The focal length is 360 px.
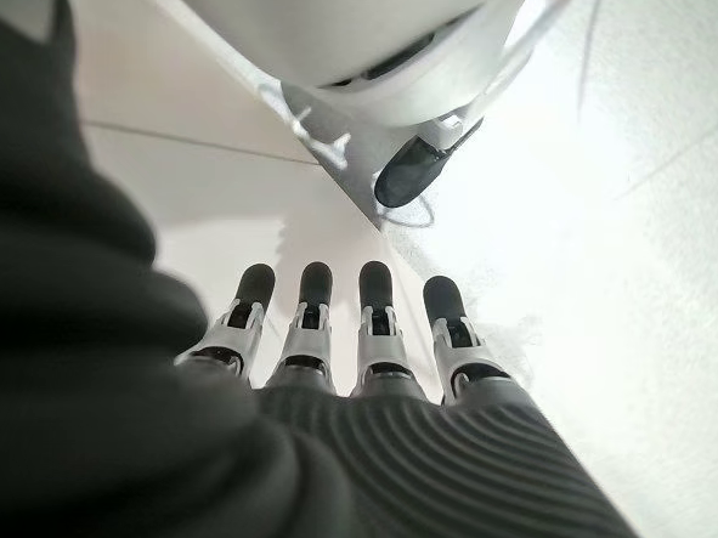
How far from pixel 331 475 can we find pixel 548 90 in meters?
0.578

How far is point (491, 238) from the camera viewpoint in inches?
21.83

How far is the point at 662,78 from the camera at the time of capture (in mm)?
480

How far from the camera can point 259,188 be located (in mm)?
293

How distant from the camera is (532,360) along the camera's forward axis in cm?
57.6

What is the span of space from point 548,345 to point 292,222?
0.454 meters

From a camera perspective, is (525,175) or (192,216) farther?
(525,175)

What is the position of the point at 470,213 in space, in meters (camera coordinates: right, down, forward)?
(0.160, -0.081, 0.553)

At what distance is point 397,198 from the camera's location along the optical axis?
52.1cm

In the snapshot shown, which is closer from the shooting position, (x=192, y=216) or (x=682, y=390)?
(x=192, y=216)

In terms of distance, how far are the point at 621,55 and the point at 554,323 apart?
1.153 ft

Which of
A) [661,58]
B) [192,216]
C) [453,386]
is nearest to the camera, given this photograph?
[453,386]

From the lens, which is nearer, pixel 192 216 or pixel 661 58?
pixel 192 216

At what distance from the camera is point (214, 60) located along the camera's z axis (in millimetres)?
439

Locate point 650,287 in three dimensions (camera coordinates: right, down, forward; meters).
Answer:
(0.388, 0.025, 0.529)

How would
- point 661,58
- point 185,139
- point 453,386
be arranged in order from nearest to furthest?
point 453,386
point 185,139
point 661,58

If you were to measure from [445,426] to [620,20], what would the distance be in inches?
23.73

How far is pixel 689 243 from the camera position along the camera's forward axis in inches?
20.07

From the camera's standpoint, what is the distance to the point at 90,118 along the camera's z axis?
0.183 metres

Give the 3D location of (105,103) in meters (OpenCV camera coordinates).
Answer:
(-0.150, -0.098, 0.203)

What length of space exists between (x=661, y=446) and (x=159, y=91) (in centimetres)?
77.0

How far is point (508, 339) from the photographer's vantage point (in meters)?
0.576

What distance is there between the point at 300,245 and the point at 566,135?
0.420 m
